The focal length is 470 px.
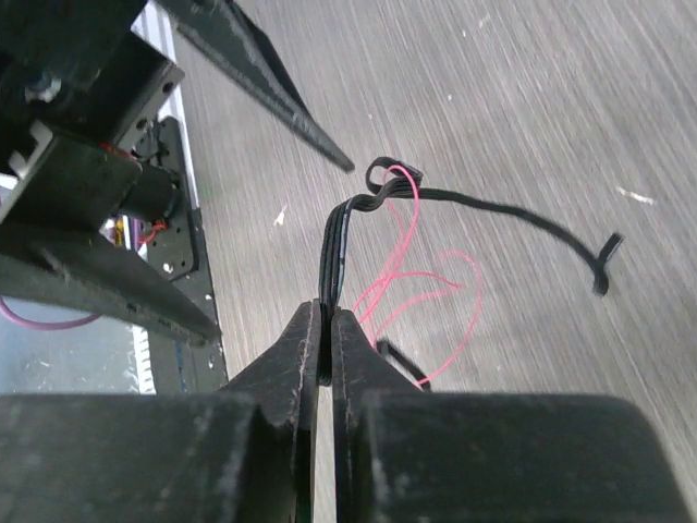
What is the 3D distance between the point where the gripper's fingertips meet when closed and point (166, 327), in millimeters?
77

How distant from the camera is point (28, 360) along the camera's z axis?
63.6 cm

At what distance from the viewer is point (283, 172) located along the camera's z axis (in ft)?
1.53

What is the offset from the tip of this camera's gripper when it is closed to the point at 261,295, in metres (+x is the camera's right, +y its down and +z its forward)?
(-0.077, 0.016, 0.306)

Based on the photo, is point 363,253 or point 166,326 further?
point 363,253

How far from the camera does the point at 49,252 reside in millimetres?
167

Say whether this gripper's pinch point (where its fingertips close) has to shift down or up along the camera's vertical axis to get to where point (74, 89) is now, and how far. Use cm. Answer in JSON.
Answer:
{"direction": "up", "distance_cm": 8.3}

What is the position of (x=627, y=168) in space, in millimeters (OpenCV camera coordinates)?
(187, -63, 319)

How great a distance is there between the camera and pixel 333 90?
452 millimetres

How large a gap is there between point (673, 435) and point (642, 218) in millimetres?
135

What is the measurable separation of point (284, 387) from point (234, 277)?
0.41 m

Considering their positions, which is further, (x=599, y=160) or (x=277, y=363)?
(x=599, y=160)

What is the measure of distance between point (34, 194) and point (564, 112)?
13.20 inches

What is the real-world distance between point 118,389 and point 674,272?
0.54 m

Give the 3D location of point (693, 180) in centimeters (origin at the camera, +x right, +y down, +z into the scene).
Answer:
(21.7, -5.1, 30.0)

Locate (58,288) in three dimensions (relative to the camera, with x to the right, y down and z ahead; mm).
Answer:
(-105, 10, 166)

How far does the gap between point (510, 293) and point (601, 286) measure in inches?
2.31

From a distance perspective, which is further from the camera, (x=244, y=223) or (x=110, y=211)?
(x=244, y=223)

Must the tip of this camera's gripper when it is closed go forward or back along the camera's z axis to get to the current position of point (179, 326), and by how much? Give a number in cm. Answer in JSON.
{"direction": "forward", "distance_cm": 4.0}

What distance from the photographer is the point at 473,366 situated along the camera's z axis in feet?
1.14

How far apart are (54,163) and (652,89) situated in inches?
14.03

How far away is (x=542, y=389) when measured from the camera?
0.32 m

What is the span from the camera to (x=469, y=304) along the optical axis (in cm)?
35.6

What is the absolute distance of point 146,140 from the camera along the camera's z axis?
1.844 ft

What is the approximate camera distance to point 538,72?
359 mm

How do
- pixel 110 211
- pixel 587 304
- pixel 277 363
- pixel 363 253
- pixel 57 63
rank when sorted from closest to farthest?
pixel 277 363 → pixel 57 63 → pixel 110 211 → pixel 587 304 → pixel 363 253

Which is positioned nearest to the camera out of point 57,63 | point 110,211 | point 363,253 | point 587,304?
point 57,63
